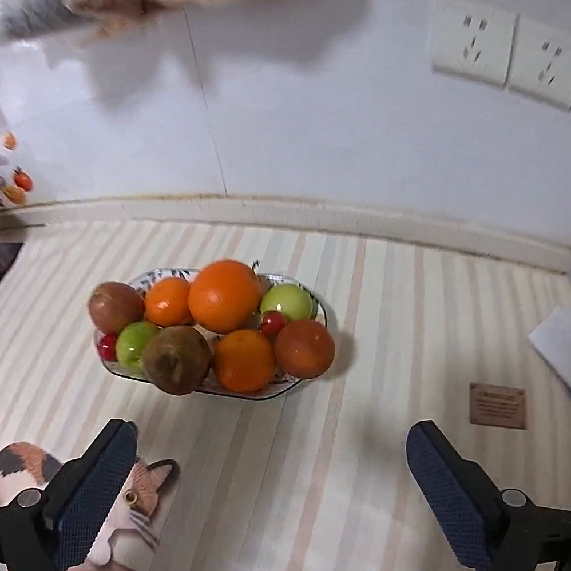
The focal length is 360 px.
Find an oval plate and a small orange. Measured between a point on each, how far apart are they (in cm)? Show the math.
Oval plate: at (283, 381), depth ≈ 34.8 cm
Small orange: at (245, 356), depth ≈ 32.4 cm
Gap across the image ≈ 4.6 cm
Depth gap = 34.8 - 32.4 = 2.4 cm
Straight-line distance = √(gap across the image² + depth gap²) = √(4.6² + 2.4²) = 5.2 cm
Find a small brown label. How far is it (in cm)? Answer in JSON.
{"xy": [493, 405], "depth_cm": 31.9}
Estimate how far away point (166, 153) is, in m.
0.450
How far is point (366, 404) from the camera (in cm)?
34.3
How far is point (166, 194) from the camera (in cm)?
51.8
